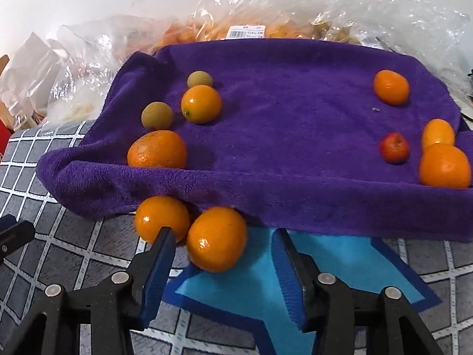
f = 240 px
Operator: Looking at the picture, what's the actual width of the orange at column 217, row 234? (in cm) Round it. Digits only.
Robot: 3
Operator: Compare the depth of the purple towel and the blue star; which is closer to the camera?
Robot: blue star
Operator: Estimate the camera's range to the orange at column 217, row 234. (in cm) Round it. Digits only.
Robot: 11
